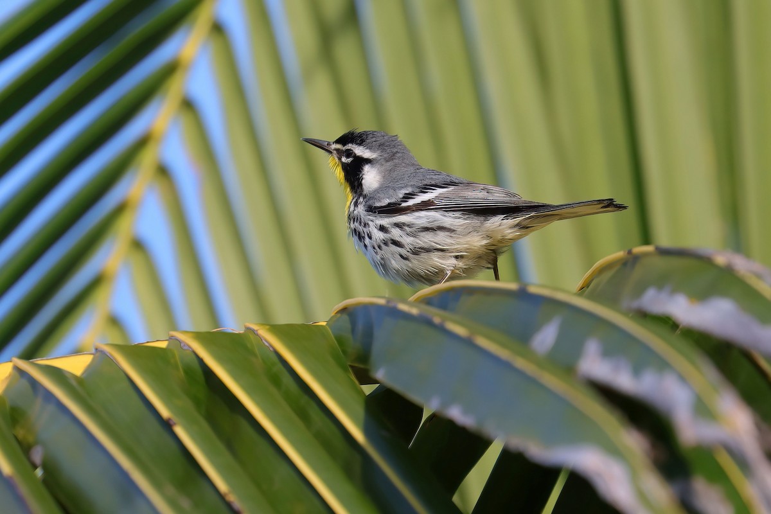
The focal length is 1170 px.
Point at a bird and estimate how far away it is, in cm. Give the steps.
Pixel: (432, 212)
Edges: (302, 139), (624, 208)
Apparent span = √((624 - 302)² + (208 - 139)²) = 329 px
Physical span ≈ 12.6 cm
Distance = focal length · physical span / apparent span = 1170 · 12.6 / 329 = 44.8 cm
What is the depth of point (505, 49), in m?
0.327
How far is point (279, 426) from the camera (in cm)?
22.9
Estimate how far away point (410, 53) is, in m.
0.350
